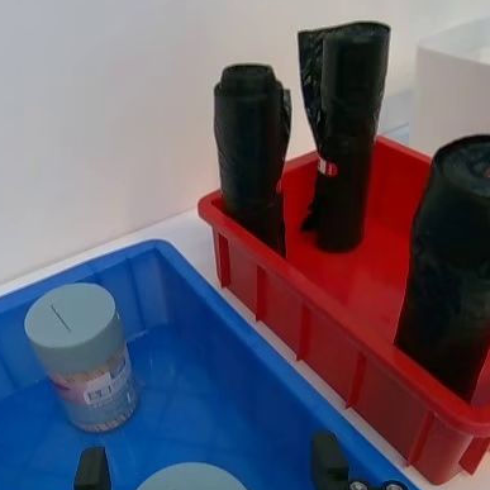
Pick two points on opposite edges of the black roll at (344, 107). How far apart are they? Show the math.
True size ~ 16.4 cm
Edge pixels: (344, 25), (344, 250)
Size in the image = 250 - 25 = 225 px
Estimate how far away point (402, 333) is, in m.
0.240
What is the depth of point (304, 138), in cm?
51.7
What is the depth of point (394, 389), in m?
0.253
